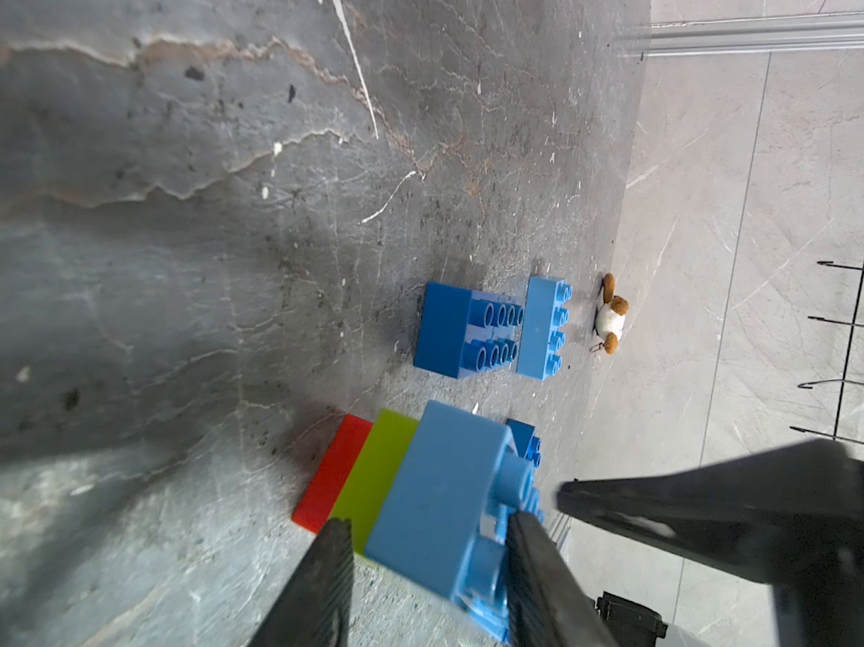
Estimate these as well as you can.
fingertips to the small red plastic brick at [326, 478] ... 2 inches
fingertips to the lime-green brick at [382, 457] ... 1 inch
